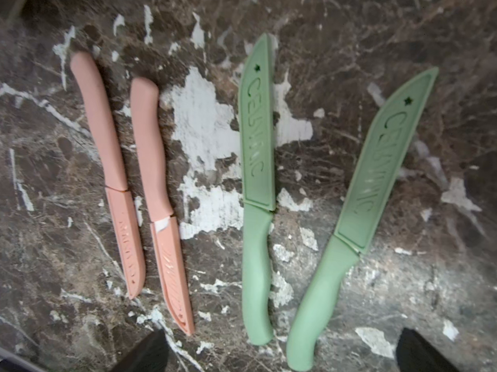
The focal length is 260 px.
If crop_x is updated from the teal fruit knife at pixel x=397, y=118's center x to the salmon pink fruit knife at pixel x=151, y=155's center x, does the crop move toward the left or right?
left
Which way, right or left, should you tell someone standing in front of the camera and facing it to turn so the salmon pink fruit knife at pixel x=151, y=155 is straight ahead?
right
